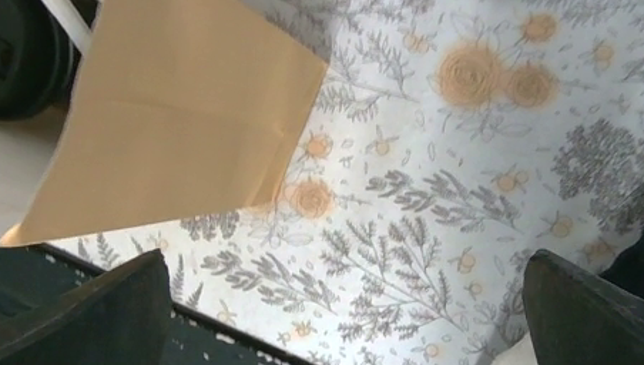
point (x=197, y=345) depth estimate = 483 mm
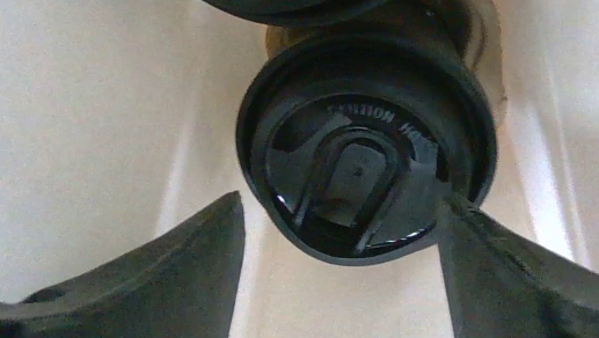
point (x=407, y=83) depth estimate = 154 mm
